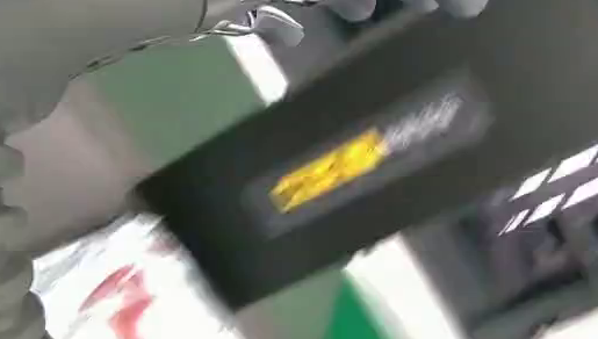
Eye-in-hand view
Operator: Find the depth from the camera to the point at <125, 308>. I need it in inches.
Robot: Around 14.8 in.
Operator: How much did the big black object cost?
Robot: I can't tell its price from the photo.
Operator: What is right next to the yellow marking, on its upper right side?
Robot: A blurry white marking
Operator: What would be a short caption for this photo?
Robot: Blurry close-up of a black object with yellow and white markings
